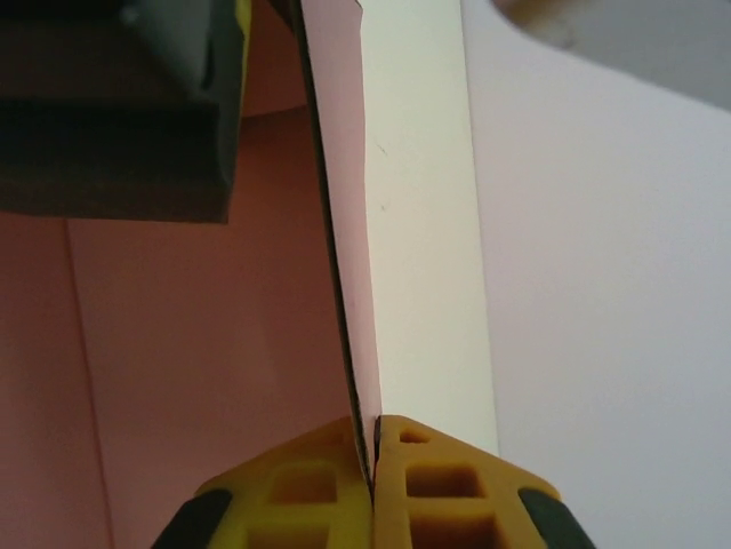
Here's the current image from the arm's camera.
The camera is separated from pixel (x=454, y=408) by 42.2 cm.
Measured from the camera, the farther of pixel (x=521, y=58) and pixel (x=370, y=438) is pixel (x=521, y=58).
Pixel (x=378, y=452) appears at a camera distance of 7.5 cm.
